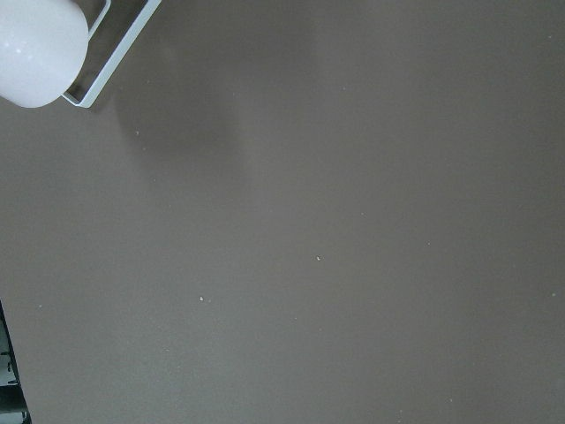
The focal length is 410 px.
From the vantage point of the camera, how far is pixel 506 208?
33.0cm

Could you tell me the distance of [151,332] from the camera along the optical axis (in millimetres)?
369

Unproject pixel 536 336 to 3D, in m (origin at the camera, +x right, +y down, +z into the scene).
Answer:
(0.212, 0.102, 0.343)

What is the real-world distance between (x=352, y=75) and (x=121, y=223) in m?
0.231

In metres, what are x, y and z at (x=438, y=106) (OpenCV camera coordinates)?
(0.122, -0.085, 0.323)

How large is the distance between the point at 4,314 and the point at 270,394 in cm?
25.6

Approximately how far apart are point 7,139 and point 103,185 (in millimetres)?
94

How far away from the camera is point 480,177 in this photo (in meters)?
0.328

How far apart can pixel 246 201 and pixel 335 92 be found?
0.114 meters

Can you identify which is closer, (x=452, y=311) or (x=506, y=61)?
(x=506, y=61)

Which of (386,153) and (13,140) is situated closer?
(386,153)

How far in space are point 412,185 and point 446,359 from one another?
0.152 metres

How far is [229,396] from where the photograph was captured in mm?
372

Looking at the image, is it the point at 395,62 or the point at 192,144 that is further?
the point at 192,144

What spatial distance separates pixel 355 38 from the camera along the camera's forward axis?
1.054 ft

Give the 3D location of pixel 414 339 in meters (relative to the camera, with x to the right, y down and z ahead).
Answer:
(0.112, 0.107, 0.351)

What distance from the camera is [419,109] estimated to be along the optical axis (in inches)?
12.79

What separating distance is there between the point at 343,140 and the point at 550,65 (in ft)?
0.544

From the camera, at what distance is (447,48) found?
317mm

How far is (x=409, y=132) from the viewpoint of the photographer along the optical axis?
1.076 feet

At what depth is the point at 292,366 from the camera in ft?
1.192
